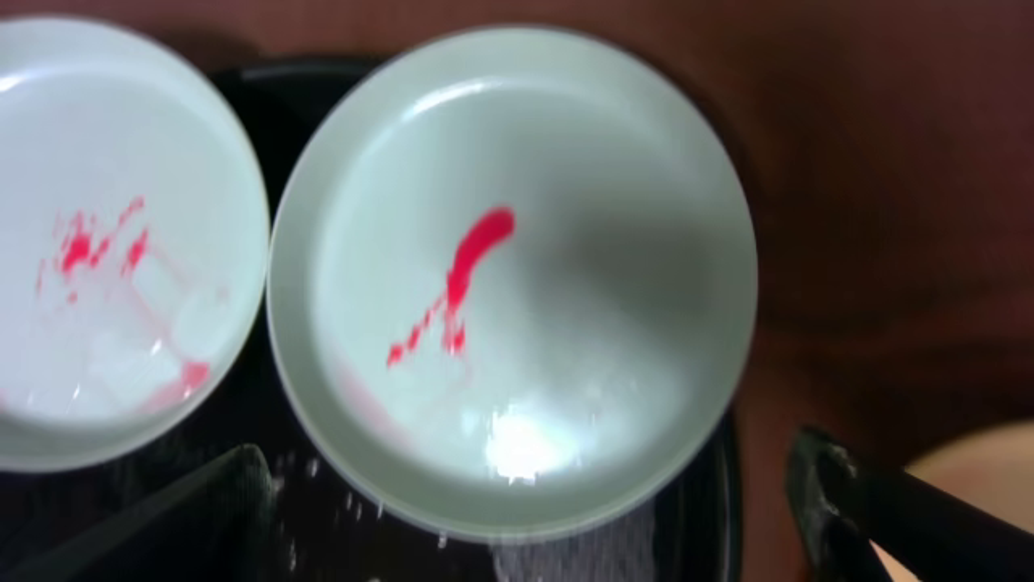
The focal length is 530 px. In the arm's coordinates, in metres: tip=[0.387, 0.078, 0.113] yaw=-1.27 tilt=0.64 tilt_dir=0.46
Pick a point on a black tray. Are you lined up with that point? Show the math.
Black tray: at (340, 542)
Spot straight below the gripper: (546, 437)
Gap right in the picture ≈ -0.086 m
Gap up in the picture ≈ -0.044 m
Picture right, in the arm's axes = (cos(yaw), sin(yaw)) = (cos(-1.27), sin(-1.27)) = (0.296, -0.955)
Picture up, in the arm's axes = (-sin(yaw), cos(yaw)) = (0.955, 0.296)
Move = gap right * picture right + gap up * picture up = -0.086 * (0.296, -0.955) + (-0.044) * (0.955, 0.296) = (-0.067, 0.069) m
Target = tip + move = (0.387, 0.078) + (-0.067, 0.069) = (0.320, 0.147) m
Length of the move = sqrt((-0.067)^2 + 0.069^2) = 0.096 m
Lined up (within 0.02 m)? 0.096 >= 0.02, so no
